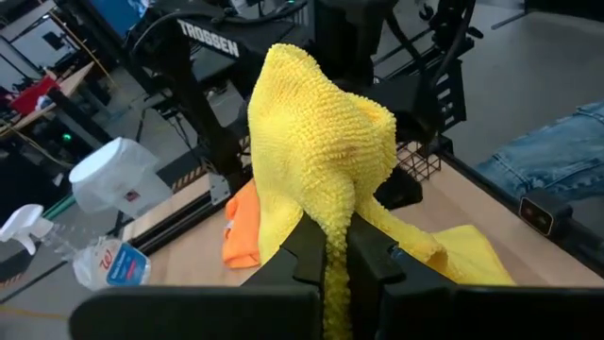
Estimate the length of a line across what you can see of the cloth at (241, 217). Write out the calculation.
Physical size ≈ 16.9 cm
Endpoints: (241, 188), (241, 267)
Size in the image = 267 - 188 = 79 px
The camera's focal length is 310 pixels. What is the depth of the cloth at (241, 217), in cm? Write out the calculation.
Depth = focal length * physical size / size in the image = 310 * 16.9 / 79 = 66.3 cm
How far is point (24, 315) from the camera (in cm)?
257.5
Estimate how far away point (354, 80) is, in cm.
27.7
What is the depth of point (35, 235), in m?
0.534
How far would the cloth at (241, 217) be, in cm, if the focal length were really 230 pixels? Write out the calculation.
Depth = focal length * physical size / size in the image = 230 * 16.9 / 79 = 49.2 cm
